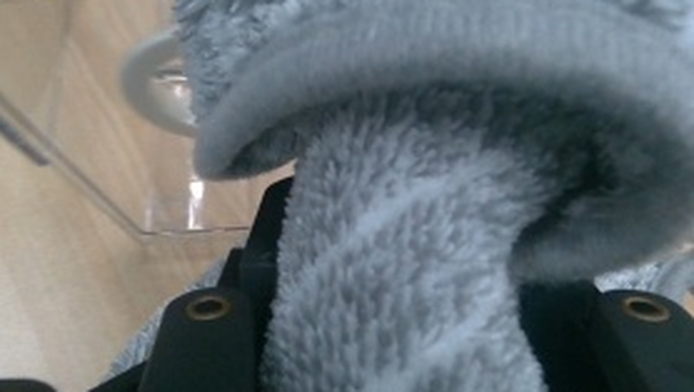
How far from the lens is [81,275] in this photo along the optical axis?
0.208m

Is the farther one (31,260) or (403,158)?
(31,260)

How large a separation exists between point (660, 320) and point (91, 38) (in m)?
0.253

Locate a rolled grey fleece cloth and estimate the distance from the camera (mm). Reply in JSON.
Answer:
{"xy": [465, 113], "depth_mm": 64}

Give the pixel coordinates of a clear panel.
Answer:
(41, 76)

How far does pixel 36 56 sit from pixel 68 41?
0.051 ft

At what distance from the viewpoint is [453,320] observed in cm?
6.1

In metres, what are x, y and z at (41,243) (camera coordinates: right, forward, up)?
(-0.120, 0.211, -0.019)

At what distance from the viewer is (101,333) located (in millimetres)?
200

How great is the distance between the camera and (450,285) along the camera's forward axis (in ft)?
0.205

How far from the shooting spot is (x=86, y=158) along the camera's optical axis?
0.739 feet

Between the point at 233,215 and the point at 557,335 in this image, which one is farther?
the point at 233,215

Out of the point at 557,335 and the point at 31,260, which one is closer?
the point at 557,335

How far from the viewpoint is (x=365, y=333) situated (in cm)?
6.2

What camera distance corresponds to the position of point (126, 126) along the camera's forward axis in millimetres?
232

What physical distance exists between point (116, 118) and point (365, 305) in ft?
0.667

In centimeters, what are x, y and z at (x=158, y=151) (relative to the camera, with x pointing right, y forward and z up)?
(-7.9, 22.8, 1.9)

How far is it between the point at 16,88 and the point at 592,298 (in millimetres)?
248

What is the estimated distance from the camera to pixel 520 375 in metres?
0.064
